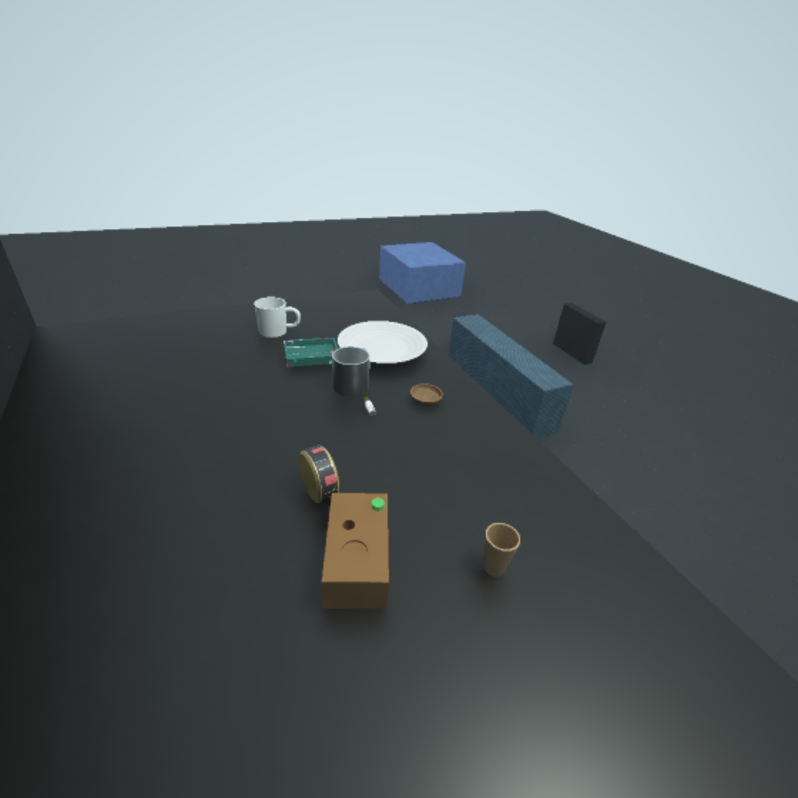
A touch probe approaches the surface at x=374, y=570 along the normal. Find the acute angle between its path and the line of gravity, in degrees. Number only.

0

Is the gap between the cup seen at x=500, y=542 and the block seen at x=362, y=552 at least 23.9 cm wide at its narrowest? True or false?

False.

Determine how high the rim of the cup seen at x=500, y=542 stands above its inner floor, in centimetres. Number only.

5.9

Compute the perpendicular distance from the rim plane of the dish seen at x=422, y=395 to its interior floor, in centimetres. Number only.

1.0

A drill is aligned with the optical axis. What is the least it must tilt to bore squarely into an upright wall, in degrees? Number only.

34

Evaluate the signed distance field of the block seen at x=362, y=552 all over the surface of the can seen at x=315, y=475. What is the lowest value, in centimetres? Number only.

1.5

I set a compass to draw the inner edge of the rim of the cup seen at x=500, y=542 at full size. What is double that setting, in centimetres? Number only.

4.1

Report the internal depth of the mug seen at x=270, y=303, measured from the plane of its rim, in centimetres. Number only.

7.0

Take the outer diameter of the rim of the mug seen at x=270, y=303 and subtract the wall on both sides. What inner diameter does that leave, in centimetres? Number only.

7.2

